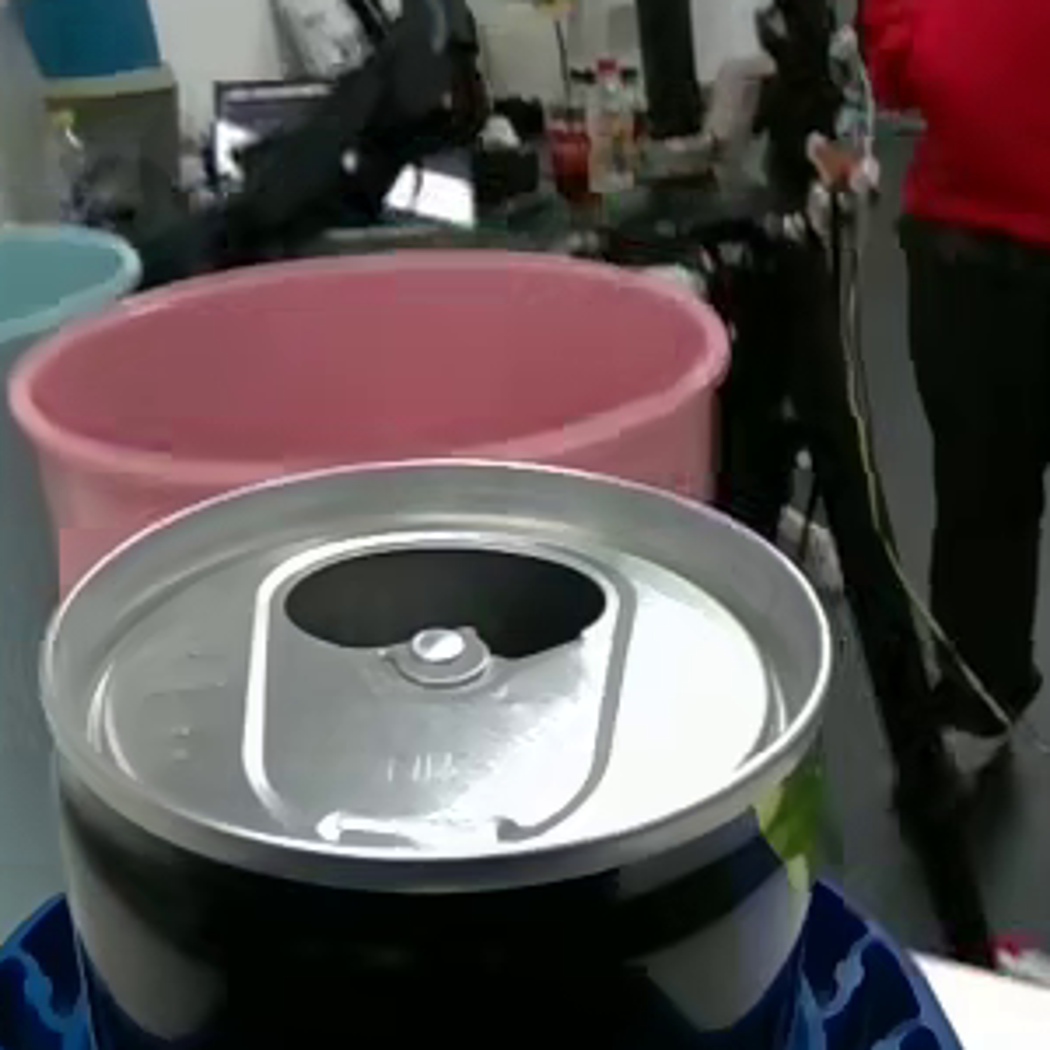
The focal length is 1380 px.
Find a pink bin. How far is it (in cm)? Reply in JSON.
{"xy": [505, 327], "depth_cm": 38.5}
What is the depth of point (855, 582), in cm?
88.4
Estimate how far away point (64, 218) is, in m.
1.998
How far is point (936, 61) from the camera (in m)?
1.420
